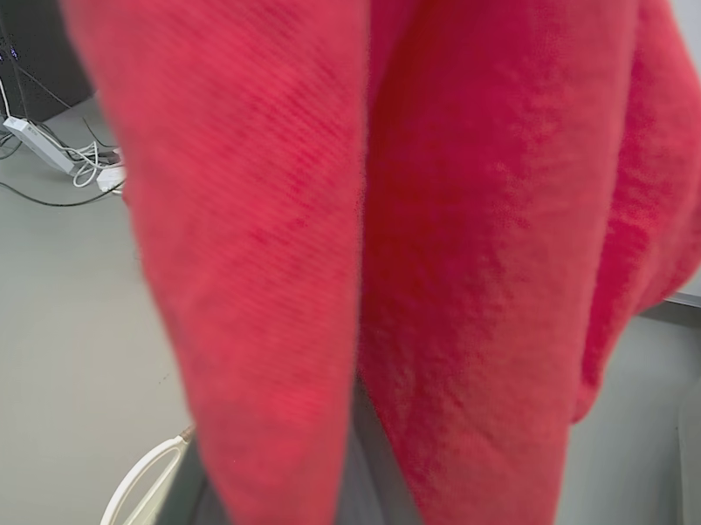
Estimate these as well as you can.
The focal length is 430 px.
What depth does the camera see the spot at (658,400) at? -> Around 63.3 centimeters
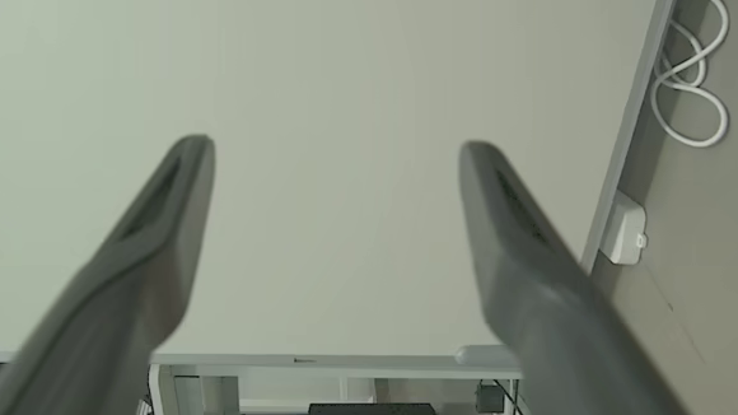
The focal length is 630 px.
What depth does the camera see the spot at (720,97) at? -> Around 74.7 centimeters
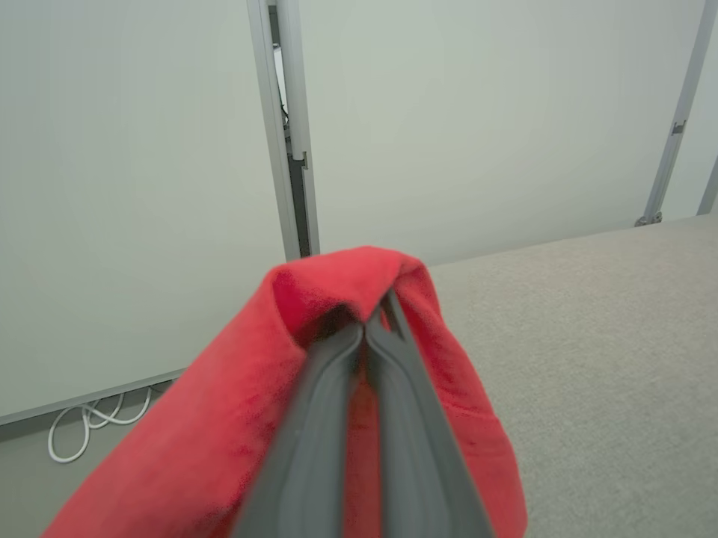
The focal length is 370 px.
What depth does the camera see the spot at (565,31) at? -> Around 72.6 centimeters
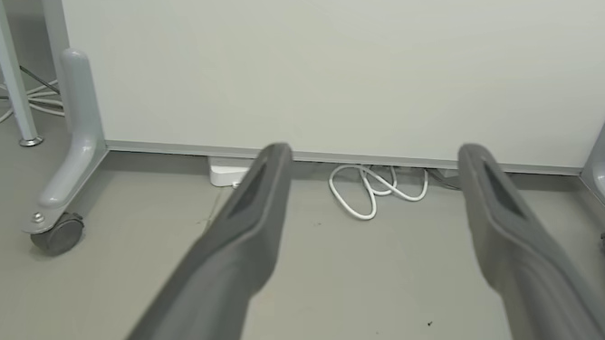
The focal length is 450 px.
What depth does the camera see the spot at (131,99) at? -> Around 77.7 centimeters
